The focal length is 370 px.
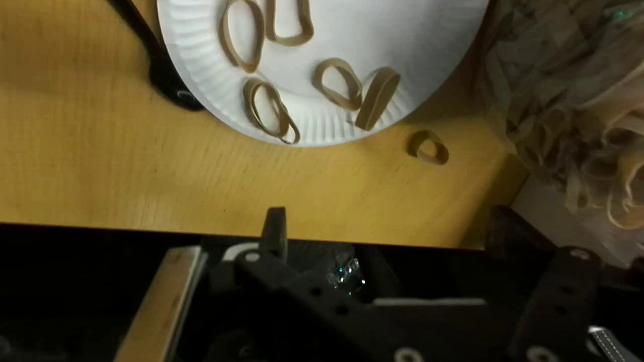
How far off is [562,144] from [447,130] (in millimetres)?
156

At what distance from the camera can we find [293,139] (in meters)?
0.329

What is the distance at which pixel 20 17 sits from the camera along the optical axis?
0.733ft

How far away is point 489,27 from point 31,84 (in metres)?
0.330

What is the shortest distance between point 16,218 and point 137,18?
236 mm

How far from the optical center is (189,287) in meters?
0.099

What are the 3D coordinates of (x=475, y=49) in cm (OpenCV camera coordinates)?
(12.9, -11.1, 31.0)

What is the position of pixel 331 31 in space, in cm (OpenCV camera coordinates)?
(0.7, -11.0, 27.0)

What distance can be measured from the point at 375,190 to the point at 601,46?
256 millimetres

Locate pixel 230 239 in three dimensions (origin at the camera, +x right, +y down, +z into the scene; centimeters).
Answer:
(-10.6, 6.7, 42.9)

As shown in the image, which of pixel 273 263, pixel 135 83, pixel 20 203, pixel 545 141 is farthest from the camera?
pixel 20 203

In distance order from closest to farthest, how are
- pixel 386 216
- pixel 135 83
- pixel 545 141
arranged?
pixel 545 141, pixel 135 83, pixel 386 216

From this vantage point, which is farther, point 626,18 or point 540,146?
point 540,146

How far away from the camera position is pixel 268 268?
0.105 metres

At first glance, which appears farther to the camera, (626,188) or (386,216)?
(386,216)

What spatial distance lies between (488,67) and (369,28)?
0.312 ft

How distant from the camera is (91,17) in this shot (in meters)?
0.231

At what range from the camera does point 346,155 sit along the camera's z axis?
0.371 meters

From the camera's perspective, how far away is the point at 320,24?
0.265 m

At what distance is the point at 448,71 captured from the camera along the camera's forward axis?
0.995 feet

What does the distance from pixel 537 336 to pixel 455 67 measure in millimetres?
267

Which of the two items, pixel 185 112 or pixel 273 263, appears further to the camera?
pixel 185 112

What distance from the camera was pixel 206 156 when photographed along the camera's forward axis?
333mm
